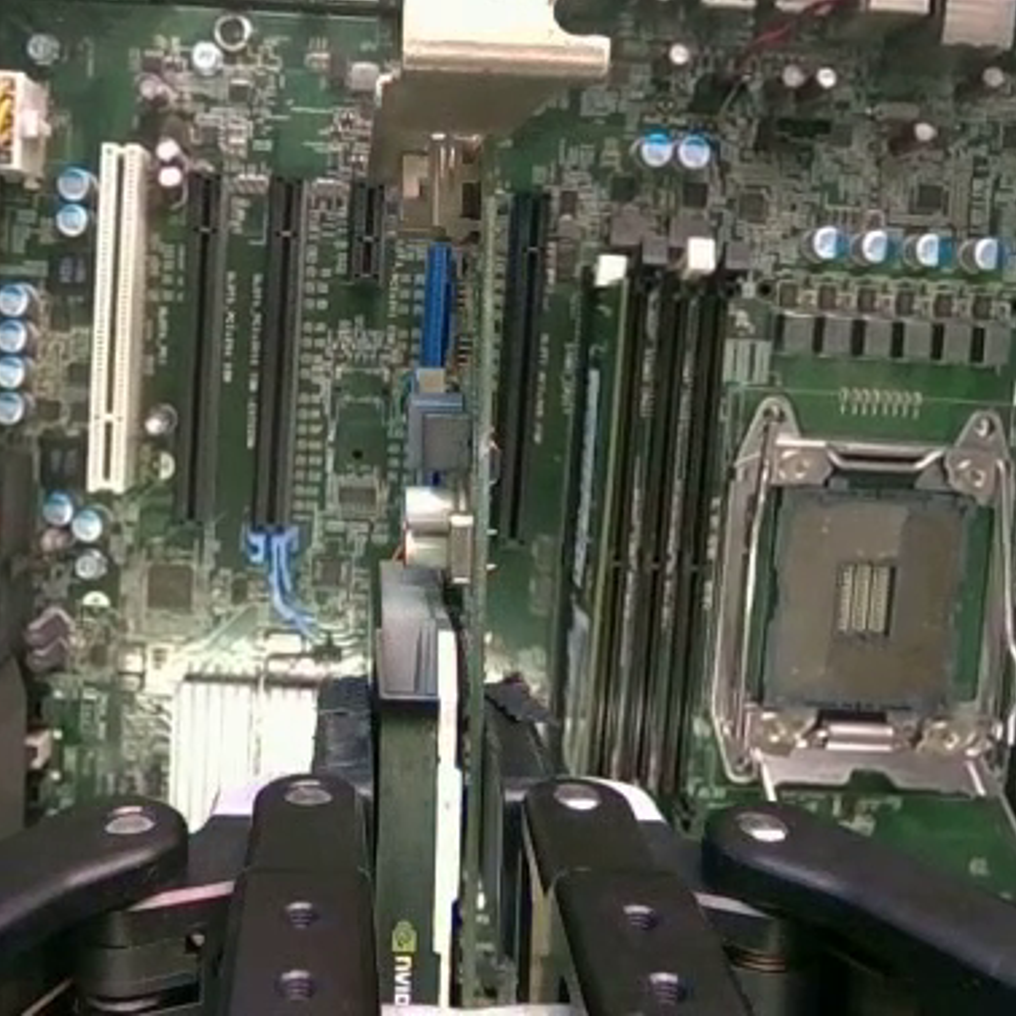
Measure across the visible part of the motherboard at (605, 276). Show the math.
Real size ~ 19.4 cm
Edges: (561, 757), (631, 3)
Apparent size = sqrt((631 - 561)**2 + (757 - 3)**2) = 757 px
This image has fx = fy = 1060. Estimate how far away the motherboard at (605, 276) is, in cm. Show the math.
Distance from the camera = focal length * real size / apparent size = 1060 * 19.4 / 757 = 27.2 cm
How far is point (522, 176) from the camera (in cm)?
27.0
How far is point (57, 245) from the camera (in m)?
0.269
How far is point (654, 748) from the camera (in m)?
0.276
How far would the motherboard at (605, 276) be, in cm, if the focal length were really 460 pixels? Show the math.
Distance from the camera = focal length * real size / apparent size = 460 * 19.4 / 757 = 11.8 cm
